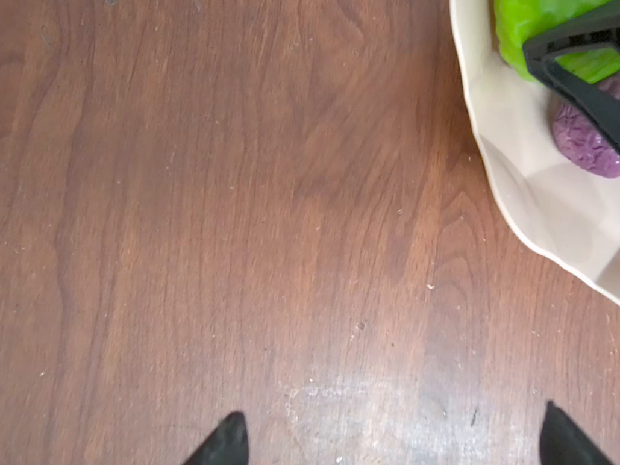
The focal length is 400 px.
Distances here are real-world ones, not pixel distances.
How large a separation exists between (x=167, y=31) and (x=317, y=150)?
9.6 cm

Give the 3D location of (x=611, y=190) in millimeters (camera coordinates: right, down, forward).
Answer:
(177, -22, 206)

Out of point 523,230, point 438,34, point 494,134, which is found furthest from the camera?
point 438,34

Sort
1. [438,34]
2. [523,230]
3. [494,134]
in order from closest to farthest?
1. [523,230]
2. [494,134]
3. [438,34]

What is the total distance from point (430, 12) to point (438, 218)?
113mm

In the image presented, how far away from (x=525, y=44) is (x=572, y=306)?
0.494 ft

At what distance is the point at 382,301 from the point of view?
0.227 m

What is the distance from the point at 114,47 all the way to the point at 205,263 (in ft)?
0.372

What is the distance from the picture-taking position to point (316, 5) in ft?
0.726

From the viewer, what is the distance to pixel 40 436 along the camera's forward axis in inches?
9.34

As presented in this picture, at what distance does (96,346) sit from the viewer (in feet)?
0.769

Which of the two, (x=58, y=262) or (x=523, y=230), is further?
(x=58, y=262)

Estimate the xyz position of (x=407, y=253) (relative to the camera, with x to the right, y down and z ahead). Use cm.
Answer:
(5.6, 1.1, 22.5)

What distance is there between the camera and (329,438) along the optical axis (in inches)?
9.13

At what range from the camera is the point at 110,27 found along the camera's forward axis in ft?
0.743

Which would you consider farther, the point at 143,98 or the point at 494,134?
the point at 143,98

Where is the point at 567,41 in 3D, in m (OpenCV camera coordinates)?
(0.100, -0.070, 0.135)

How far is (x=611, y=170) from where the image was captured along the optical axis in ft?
0.615

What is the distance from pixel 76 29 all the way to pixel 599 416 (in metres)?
0.354

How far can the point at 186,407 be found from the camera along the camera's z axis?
0.767 ft

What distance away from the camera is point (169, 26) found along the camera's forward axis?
8.88 inches

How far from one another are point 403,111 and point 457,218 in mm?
66
